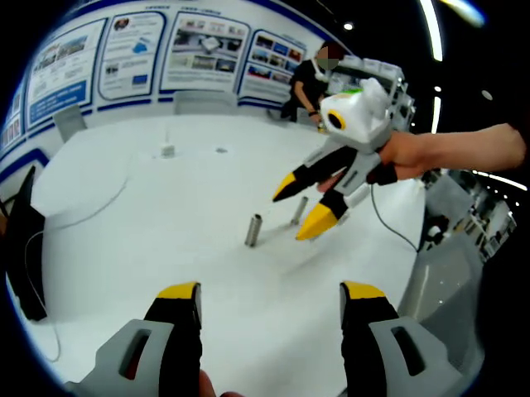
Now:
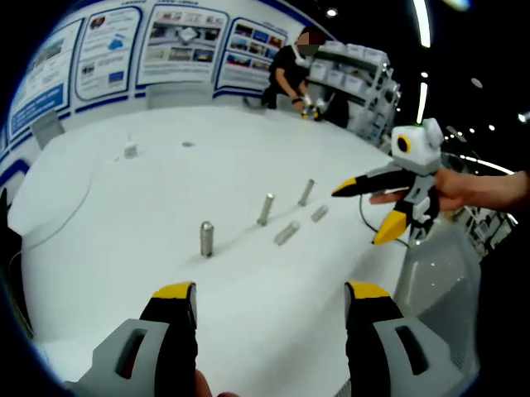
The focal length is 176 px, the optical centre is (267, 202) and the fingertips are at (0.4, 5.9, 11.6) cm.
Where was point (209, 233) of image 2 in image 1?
[258, 225]
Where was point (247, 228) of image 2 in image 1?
[282, 226]
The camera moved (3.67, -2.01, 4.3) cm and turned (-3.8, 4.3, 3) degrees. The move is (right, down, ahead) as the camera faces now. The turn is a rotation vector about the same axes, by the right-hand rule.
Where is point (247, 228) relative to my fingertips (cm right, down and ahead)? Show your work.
Same point in image 1: (282, 226)
Lens distortion: small
With the camera's turn undone = (282, 226) rotated by (3.8, -4.3, -3) degrees = (270, 214)
Parallax in x = 270 - 247 = 23 px
Pixels from centre = 270 - 267 = 3 px
Depth = (focal length · move right - pixels from centre · move ahead) / parallax = (176 · 3.67 - 3 · 4.3) / 23 = (645.92 - 12.9) / 23 = 633.02 / 23 = 27.5 cm
Right of the camera ≈ -3.3 cm
Down from the camera ≈ 4.1 cm
From the fingertips = (right, down, depth) - fingertips = (-3.3, 4.1, 27.5) - (0.4, 5.9, 11.6) = (-3.7, -1.8, 15.9) cm
Is that point where the fingertips would close? no
